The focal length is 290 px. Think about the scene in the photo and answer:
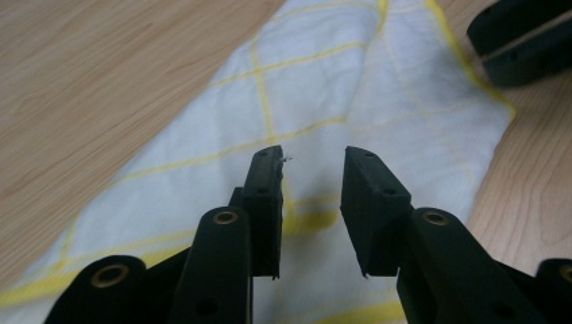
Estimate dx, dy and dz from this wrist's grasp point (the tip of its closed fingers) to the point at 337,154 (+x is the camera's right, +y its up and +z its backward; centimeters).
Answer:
(1.6, 0.6, -3.2)

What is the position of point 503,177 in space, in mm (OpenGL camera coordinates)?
(107, -7, -143)

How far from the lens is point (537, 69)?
0.415 ft

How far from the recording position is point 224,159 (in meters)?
0.14

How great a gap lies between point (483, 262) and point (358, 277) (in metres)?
0.08

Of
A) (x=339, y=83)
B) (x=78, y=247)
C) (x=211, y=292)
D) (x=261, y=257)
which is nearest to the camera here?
(x=211, y=292)

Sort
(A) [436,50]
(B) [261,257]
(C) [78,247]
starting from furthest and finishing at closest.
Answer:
(A) [436,50] → (C) [78,247] → (B) [261,257]

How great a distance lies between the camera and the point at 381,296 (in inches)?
4.82

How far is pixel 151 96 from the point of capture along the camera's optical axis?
0.626 feet

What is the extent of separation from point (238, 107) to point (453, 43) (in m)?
0.15

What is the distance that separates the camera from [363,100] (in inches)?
6.80

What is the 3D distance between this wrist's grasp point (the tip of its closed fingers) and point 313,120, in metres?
0.04

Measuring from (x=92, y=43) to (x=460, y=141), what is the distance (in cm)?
26.5

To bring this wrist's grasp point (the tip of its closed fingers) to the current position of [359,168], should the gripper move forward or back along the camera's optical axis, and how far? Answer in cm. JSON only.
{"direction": "back", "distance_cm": 2.5}

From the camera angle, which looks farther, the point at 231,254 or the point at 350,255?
the point at 350,255

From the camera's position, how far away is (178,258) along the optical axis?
67 mm

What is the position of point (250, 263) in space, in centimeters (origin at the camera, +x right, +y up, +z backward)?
(-0.7, -2.1, -5.9)

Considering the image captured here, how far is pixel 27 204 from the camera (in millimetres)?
159

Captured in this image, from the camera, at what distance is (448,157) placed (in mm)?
150

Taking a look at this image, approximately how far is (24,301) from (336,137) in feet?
0.49

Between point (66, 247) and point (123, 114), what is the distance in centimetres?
9.2

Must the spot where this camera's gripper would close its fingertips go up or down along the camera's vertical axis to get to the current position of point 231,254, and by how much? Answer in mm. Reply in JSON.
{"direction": "down", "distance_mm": 17}

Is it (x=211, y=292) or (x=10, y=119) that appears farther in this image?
(x=10, y=119)

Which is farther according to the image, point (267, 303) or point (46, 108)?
point (46, 108)

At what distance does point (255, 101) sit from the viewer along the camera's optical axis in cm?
15.0

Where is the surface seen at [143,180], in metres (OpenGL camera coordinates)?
(-0.067, -0.008, -0.138)

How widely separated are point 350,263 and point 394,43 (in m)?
0.15
